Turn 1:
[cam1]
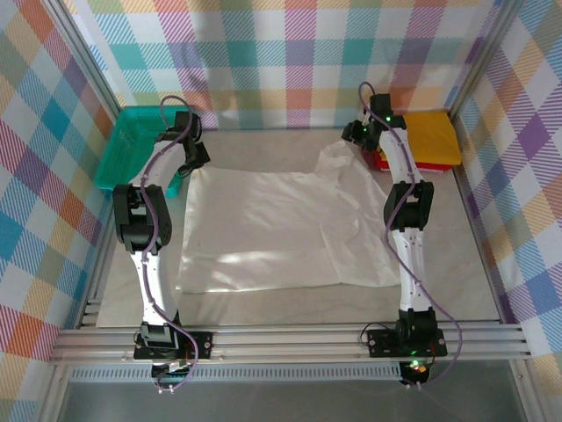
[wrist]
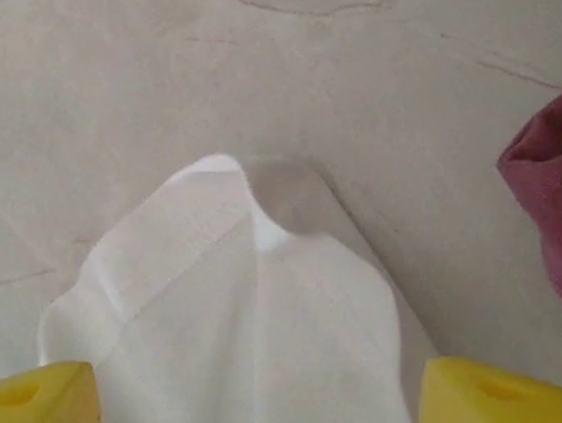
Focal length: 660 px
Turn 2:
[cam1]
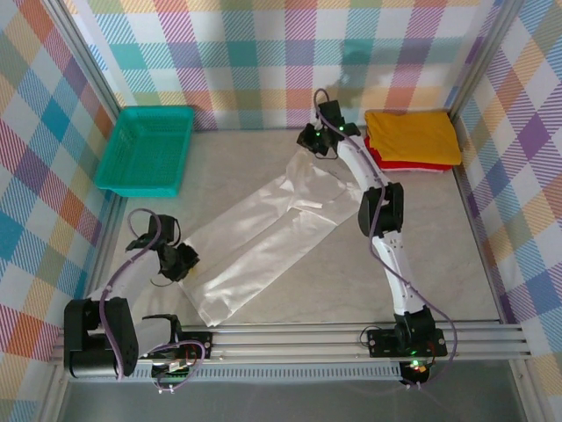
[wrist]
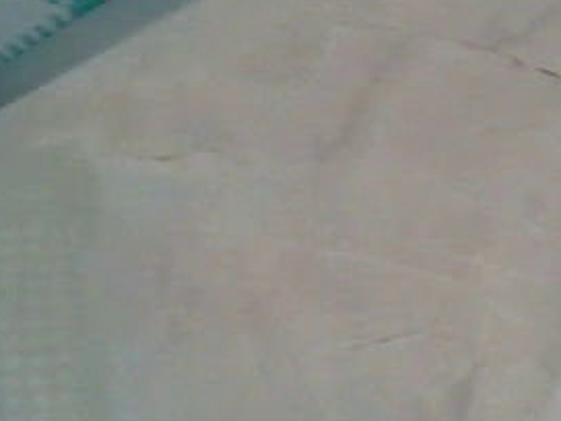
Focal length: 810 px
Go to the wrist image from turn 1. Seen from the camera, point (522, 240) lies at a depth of 14 cm.
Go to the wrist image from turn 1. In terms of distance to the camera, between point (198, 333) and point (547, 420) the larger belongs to point (198, 333).
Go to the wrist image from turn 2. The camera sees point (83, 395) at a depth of 29 cm.
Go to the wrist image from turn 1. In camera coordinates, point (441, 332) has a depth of 15 cm.
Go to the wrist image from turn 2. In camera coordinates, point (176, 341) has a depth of 25 cm.
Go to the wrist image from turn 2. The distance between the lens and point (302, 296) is 21 cm.
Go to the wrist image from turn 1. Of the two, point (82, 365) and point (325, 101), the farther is point (325, 101).
